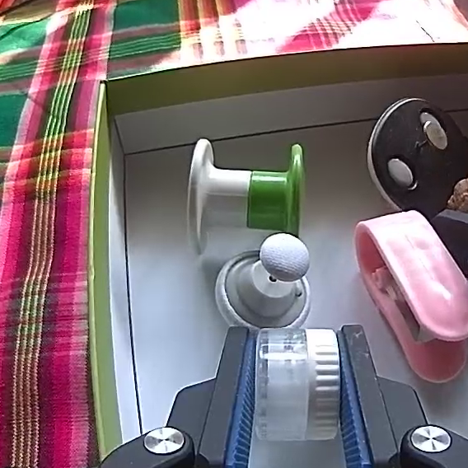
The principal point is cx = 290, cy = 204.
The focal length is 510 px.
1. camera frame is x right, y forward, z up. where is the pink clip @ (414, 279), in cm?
(3.1, 12.6, -1.7)
